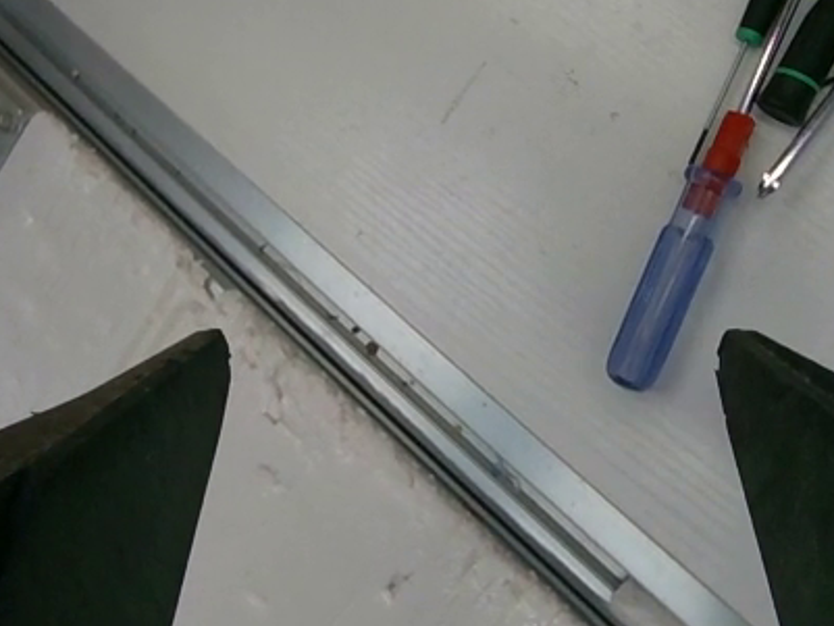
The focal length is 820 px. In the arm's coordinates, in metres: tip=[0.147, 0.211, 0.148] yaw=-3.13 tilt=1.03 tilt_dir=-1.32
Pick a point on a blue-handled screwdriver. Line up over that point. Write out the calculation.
Blue-handled screwdriver: at (668, 304)
Spot straight below the gripper: (625, 345)
Offset right in the image ≈ 0.015 m
Offset up in the image ≈ 0.014 m
Image right, in the arm's axes = (cos(yaw), sin(yaw)) = (cos(-3.13), sin(-3.13)) = (-1.000, -0.012)
Image up, in the arm's axes = (-sin(yaw), cos(yaw)) = (0.012, -1.000)
Move = offset right × image right + offset up × image up = 0.015 × (-1.000, -0.012) + 0.014 × (0.012, -1.000) = (-0.015, -0.014) m
Goal = tip + move = (0.147, 0.211) + (-0.015, -0.014) = (0.132, 0.197) m
Length of the move = √((-0.015)² + (-0.014)²) = 0.021 m
Lined up before the move (within 0.02 m)? 0.021 ≥ 0.02, so no
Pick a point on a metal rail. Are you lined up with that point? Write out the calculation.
Metal rail: at (327, 313)
Spot straight below the gripper: (625, 345)
Offset right in the image ≈ -0.128 m
Offset up in the image ≈ 0.013 m
Image right, in the arm's axes = (cos(yaw), sin(yaw)) = (cos(-3.13), sin(-3.13)) = (-1.000, -0.012)
Image up, in the arm's axes = (-sin(yaw), cos(yaw)) = (0.012, -1.000)
Move = offset right × image right + offset up × image up = -0.128 × (-1.000, -0.012) + 0.013 × (0.012, -1.000) = (0.128, -0.011) m
Goal = tip + move = (0.147, 0.211) + (0.128, -0.011) = (0.275, 0.200) m
Length of the move = √(0.128² + (-0.011)²) = 0.128 m
Lined up (within 0.02 m)? 0.128 ≥ 0.02, so no
